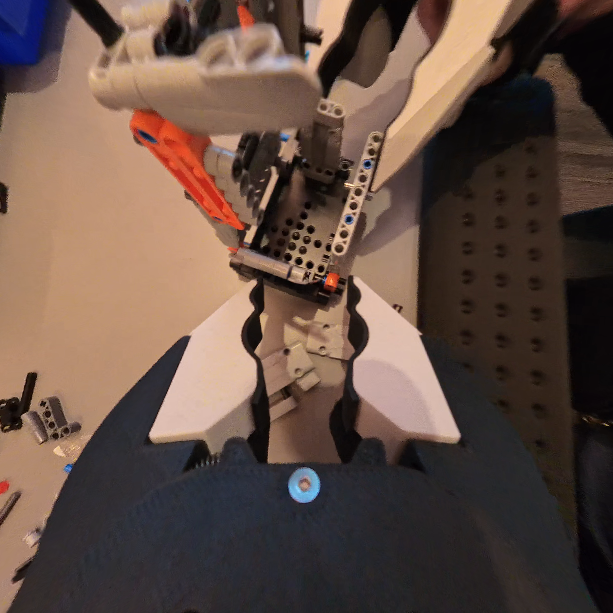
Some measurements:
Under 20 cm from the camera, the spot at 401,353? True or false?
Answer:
true
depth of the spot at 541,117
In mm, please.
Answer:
roughly 199 mm
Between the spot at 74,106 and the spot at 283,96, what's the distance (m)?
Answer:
roughly 0.292 m
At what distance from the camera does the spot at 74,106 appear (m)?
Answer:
roughly 0.221 m
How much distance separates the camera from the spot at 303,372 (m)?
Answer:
roughly 0.184 m
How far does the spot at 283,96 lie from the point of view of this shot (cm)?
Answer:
roughly 4.8 cm
